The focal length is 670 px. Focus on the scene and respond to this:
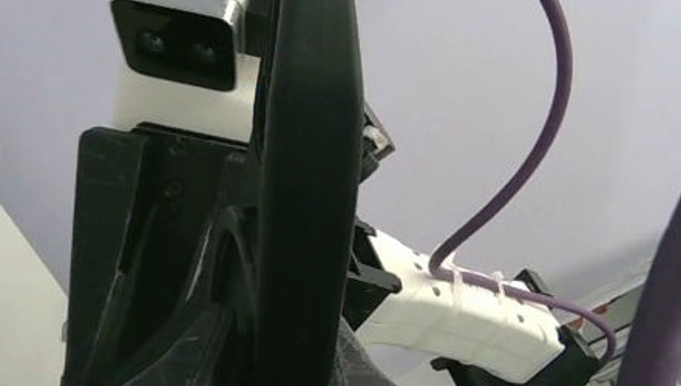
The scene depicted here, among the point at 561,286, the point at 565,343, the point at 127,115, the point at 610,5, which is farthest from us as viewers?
the point at 561,286

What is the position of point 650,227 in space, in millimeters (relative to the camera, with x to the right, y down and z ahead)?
(404, 47, 889)

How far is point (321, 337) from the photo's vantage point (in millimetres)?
99

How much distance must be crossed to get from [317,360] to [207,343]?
0.075ft

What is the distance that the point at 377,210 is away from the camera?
2.730ft

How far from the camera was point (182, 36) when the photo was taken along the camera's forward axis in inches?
8.68

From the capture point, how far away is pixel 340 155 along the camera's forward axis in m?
0.091

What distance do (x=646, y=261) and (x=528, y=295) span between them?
1.619 ft

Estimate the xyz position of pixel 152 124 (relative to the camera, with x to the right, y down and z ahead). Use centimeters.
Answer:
(-6.8, -2.5, 24.1)

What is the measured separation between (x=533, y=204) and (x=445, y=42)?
231 millimetres

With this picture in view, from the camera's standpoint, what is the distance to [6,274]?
63.7 centimetres

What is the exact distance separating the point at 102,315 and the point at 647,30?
2.601ft

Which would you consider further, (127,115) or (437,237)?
(437,237)

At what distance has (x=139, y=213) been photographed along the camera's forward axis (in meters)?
0.227

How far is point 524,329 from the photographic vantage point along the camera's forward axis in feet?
1.504

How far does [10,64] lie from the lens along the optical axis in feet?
2.305

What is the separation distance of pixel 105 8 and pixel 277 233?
0.688 metres

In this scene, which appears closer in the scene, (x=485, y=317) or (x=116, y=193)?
(x=116, y=193)

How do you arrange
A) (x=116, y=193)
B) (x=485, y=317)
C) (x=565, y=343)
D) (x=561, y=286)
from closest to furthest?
1. (x=116, y=193)
2. (x=485, y=317)
3. (x=565, y=343)
4. (x=561, y=286)

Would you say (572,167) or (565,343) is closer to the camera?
(565,343)

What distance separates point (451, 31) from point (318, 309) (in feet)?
2.429

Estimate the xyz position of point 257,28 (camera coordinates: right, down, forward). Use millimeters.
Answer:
(-27, -53, 221)

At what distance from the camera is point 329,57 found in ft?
0.308
